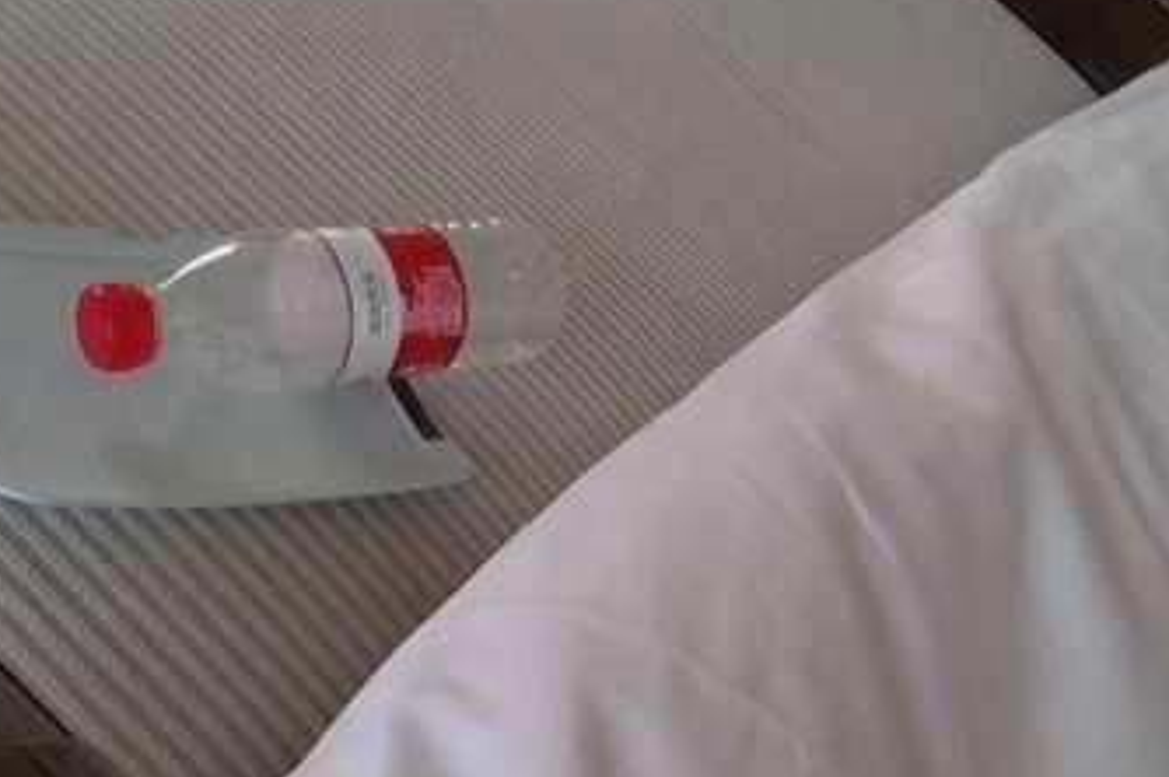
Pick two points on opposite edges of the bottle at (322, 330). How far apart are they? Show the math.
Actual size ≈ 5.9 cm
Edges: (315, 233), (326, 383)
Size in pixels = √((326 - 315)² + (383 - 233)²) = 150 px
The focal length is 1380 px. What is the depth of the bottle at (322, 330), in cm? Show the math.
Distance from the camera = focal length × actual size / size in pixels = 1380 × 5.9 / 150 = 54.3 cm
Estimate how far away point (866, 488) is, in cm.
39.8
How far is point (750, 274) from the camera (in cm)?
83.6
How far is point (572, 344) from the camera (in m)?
0.70
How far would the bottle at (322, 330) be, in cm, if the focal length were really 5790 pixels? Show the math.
Distance from the camera = focal length × actual size / size in pixels = 5790 × 5.9 / 150 = 227.7 cm
